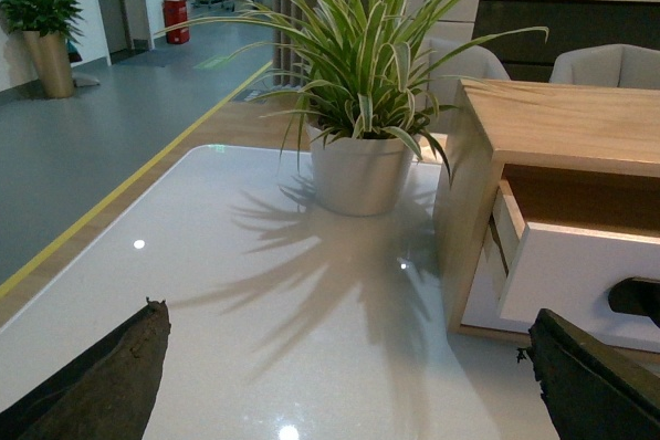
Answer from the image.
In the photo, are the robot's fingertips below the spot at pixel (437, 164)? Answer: Yes.
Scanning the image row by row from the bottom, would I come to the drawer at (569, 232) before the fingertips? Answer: No.
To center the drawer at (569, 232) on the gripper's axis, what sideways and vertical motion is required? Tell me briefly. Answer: It's 0.158 meters right and 0.072 meters down.
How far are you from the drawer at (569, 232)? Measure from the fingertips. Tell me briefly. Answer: Roughly 0.236 meters.
